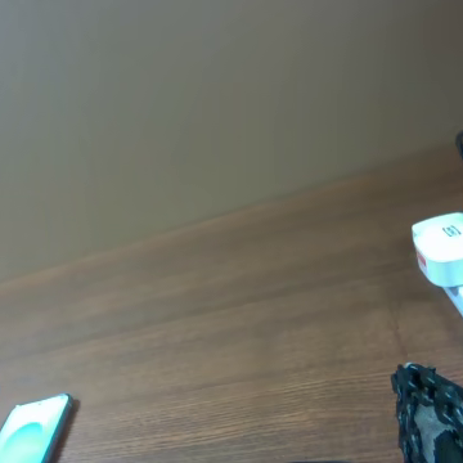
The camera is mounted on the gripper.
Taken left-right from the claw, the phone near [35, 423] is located 14.7 centimetres to the left.
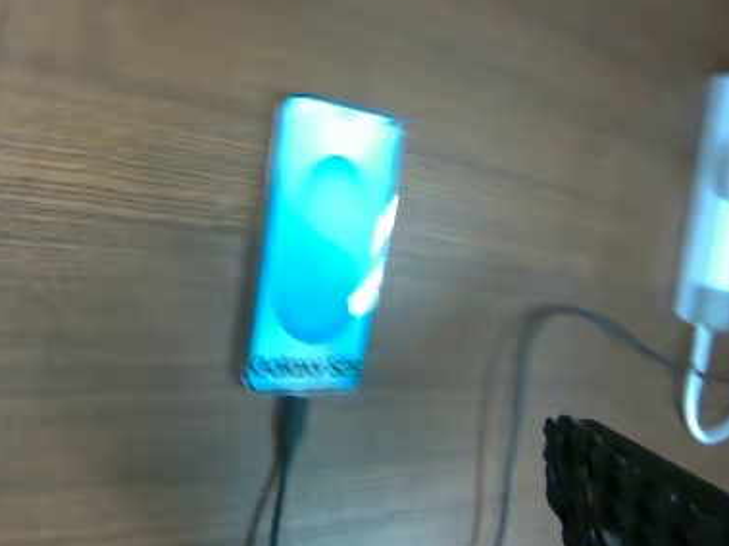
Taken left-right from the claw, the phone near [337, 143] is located 3.2 centimetres to the right.
